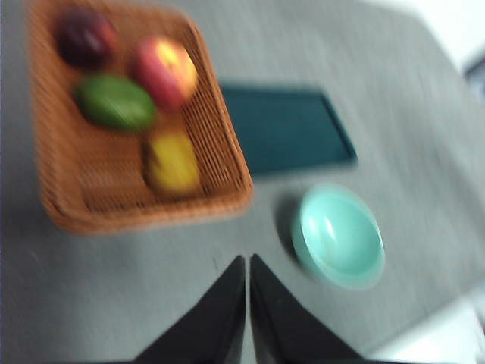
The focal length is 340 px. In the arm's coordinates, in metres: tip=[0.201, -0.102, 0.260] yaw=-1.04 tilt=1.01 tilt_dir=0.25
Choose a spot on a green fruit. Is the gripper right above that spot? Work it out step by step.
Green fruit: pixel (116, 102)
Going straight down, the gripper lands at: (140, 356)
Gap right in the picture ≈ -0.073 m
Gap up in the picture ≈ 0.226 m
Picture right, in the arm's axes = (cos(yaw), sin(yaw)) = (cos(-1.04), sin(-1.04)) = (0.506, -0.862)
Picture up, in the arm's axes = (-sin(yaw), cos(yaw)) = (0.862, 0.506)
Move = gap right × picture right + gap up × picture up = -0.073 × (0.506, -0.862) + 0.226 × (0.862, 0.506) = (0.158, 0.177) m
New position = tip + move = (0.201, -0.102) + (0.158, 0.177) = (0.359, 0.075) m
Length of the move = √(0.158² + 0.177²) = 0.237 m
Lined up (within 0.02 m)? 0.237 ≥ 0.02, so no
